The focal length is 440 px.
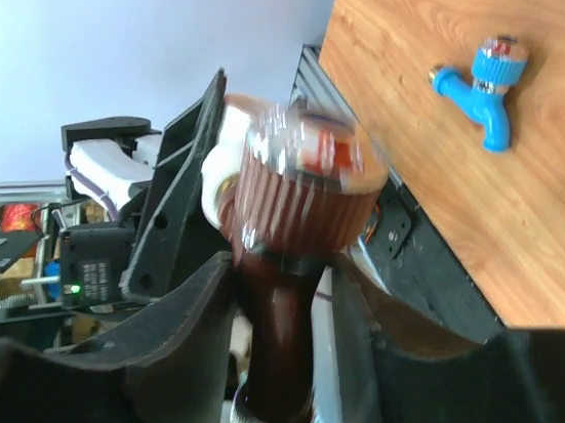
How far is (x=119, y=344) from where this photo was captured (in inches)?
2.66

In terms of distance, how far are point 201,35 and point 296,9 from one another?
156mm

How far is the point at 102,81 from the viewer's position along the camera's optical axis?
68.2 centimetres

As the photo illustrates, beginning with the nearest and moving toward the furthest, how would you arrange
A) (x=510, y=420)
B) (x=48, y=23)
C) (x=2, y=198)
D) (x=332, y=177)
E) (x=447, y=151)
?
(x=510, y=420) < (x=332, y=177) < (x=447, y=151) < (x=48, y=23) < (x=2, y=198)

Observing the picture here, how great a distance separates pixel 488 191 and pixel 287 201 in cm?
32.4

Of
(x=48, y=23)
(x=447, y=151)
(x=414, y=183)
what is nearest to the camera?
(x=447, y=151)

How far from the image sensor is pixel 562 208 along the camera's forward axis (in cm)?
32.2

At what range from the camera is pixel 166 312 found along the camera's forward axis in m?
0.087

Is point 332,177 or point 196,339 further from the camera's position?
point 332,177

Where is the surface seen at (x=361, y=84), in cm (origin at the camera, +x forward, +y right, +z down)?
(57.8, 10.5, -16.9)

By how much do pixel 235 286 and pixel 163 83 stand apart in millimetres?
649

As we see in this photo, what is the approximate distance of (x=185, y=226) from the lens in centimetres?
22.9

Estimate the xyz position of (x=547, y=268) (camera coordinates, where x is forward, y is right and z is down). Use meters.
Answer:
(0.338, 0.205, 0.044)

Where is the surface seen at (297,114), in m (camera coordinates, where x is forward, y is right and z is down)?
(0.129, 0.005, -0.029)

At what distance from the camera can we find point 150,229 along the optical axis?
22.6 cm

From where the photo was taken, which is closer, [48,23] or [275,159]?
[275,159]

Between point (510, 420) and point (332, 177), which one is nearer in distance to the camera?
point (510, 420)

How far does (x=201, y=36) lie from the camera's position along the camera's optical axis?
67.6 cm

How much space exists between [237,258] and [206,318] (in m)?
0.045

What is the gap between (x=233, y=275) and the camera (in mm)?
132

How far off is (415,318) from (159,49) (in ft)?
2.240

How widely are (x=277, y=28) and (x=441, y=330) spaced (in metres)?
0.701

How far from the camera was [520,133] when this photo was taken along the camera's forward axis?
351mm
